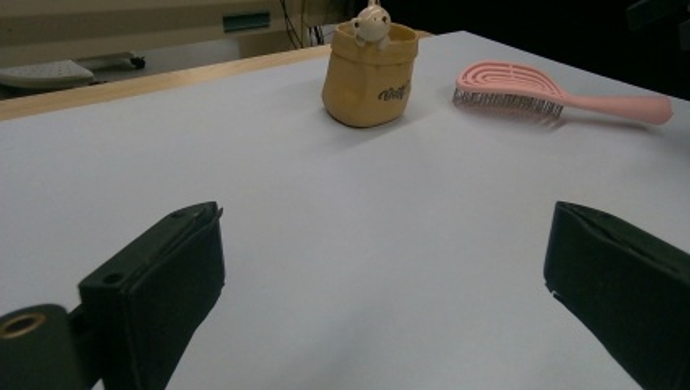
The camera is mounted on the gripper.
**Question:** How much distance separates the camera from the spot at pixel x=275, y=26?
1: 1549mm
2: 918mm
3: 2614mm
4: 4411mm
**Answer:** 1

**Question:** Given the spot at pixel x=145, y=320 and the spot at pixel x=283, y=226, return the one farther from the camera.
1: the spot at pixel x=283, y=226
2: the spot at pixel x=145, y=320
**Answer:** 1

**Question:** What distance is the spot at pixel x=262, y=259 from the camera at?
1: 113mm
2: 202mm
**Answer:** 2

**Question:** Q: distance between the spot at pixel x=417, y=262 and the spot at pixel x=275, y=26?
1: 1589mm
2: 929mm
**Answer:** 1

**Question:** Is the spot at pixel x=417, y=262 less than 390mm out from the lens?
1: No
2: Yes
**Answer:** 2

**Question:** Nearer to camera: the spot at pixel x=365, y=225, or the spot at pixel x=576, y=129?
1: the spot at pixel x=576, y=129
2: the spot at pixel x=365, y=225
**Answer:** 2

**Question:** What's the 3D distance the spot at pixel x=365, y=225 to the spot at pixel x=145, y=320?
1: 306mm
2: 176mm
**Answer:** 2

